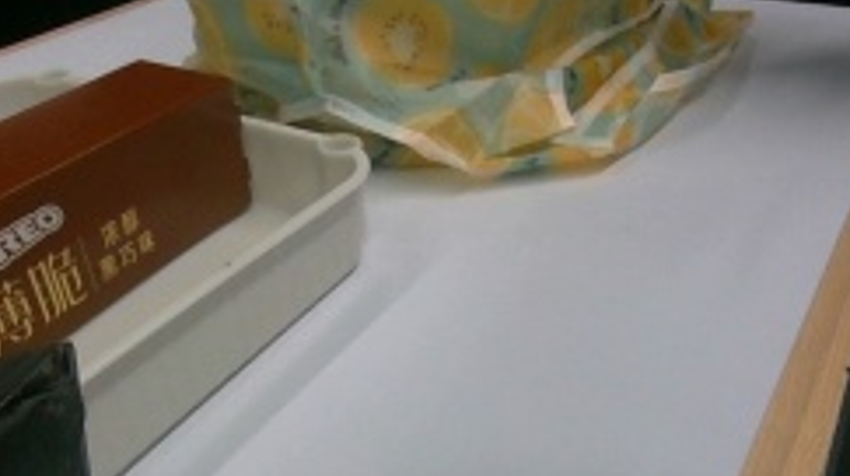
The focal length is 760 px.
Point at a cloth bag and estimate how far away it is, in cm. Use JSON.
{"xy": [501, 50], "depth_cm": 32.3}
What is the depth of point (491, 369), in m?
0.235
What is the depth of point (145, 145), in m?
0.256
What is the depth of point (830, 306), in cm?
25.1
